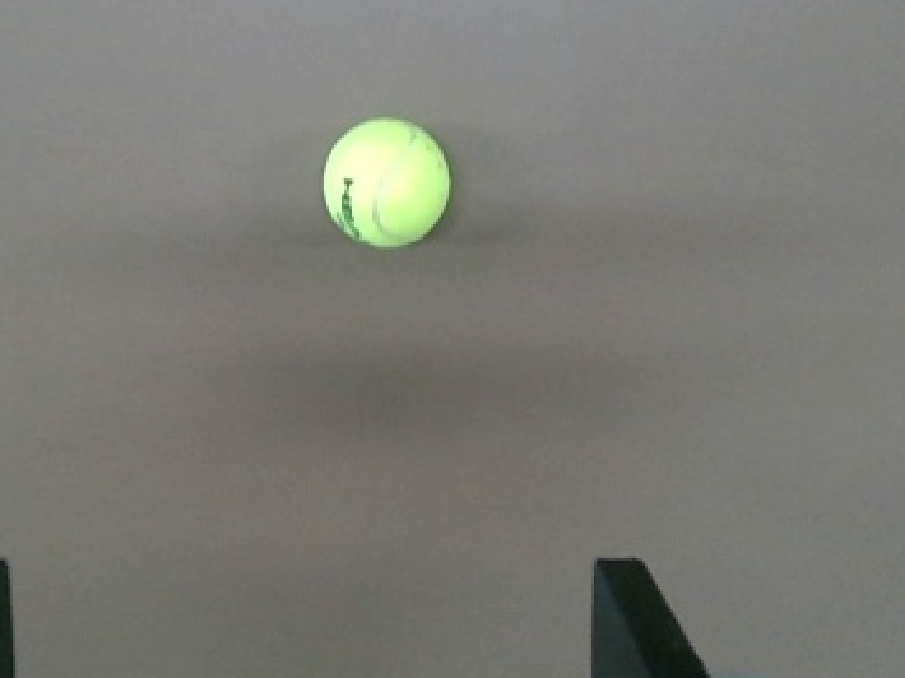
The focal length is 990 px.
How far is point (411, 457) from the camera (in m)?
0.578
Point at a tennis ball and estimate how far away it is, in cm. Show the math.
Pixel: (386, 166)
Edges: (387, 118), (387, 248)
Span in the image = 248 - 118 = 130 px
Real span ≈ 6.7 cm
Depth = focal length × real span / span in the image = 990 × 6.7 / 130 = 51.0 cm
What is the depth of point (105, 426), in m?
0.591
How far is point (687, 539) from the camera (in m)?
0.571
